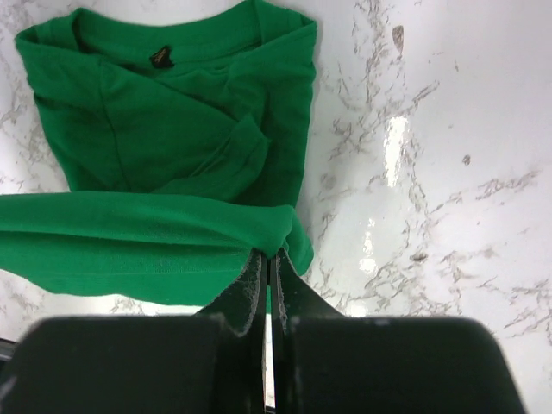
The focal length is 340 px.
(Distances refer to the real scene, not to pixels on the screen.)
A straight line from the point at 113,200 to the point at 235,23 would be 14.2 centimetres long.
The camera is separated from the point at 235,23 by 22.5 centimetres.
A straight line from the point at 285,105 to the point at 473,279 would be 20.2 centimetres long.
